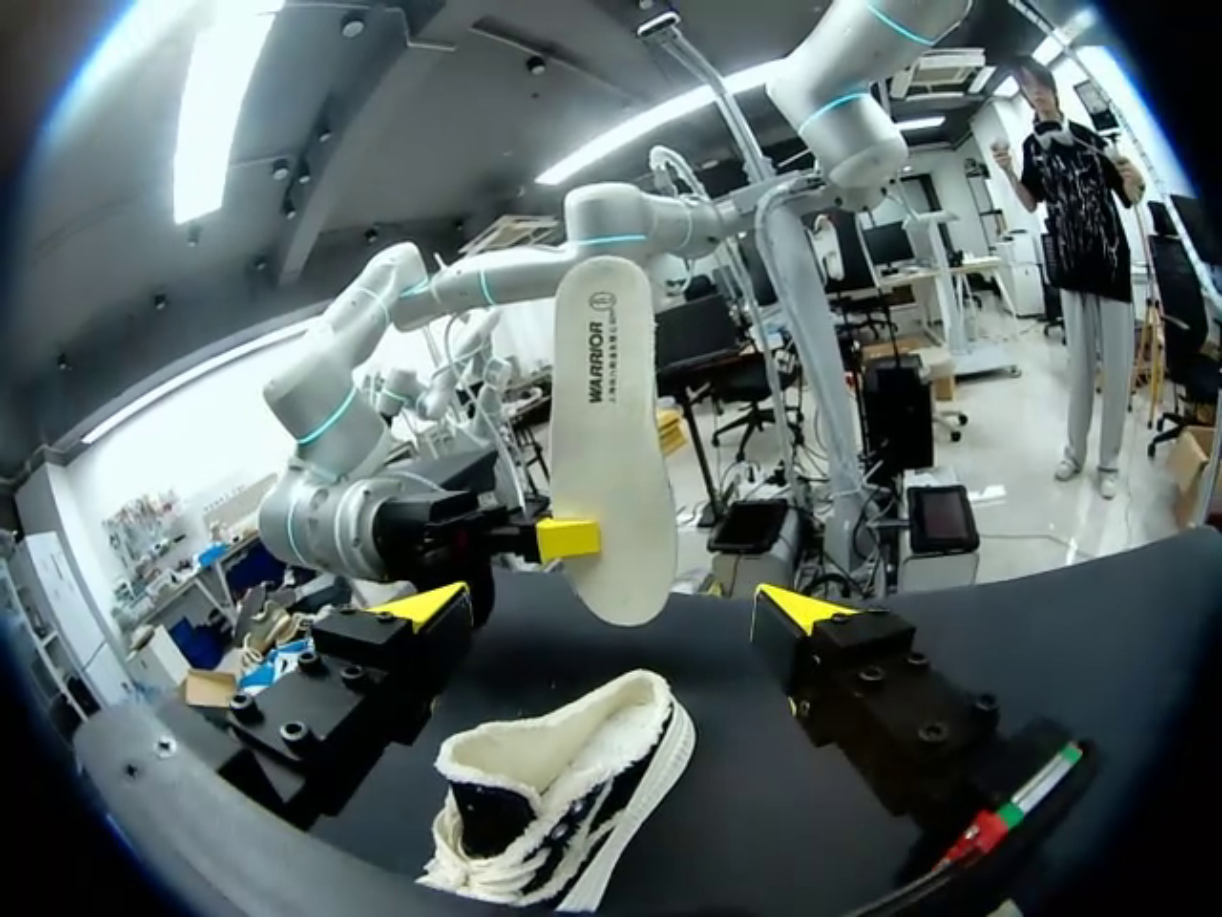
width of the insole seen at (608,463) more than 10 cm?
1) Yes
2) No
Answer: 2) No
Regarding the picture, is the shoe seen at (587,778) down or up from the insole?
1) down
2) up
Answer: 1) down
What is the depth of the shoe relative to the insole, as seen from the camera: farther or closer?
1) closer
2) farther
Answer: 1) closer
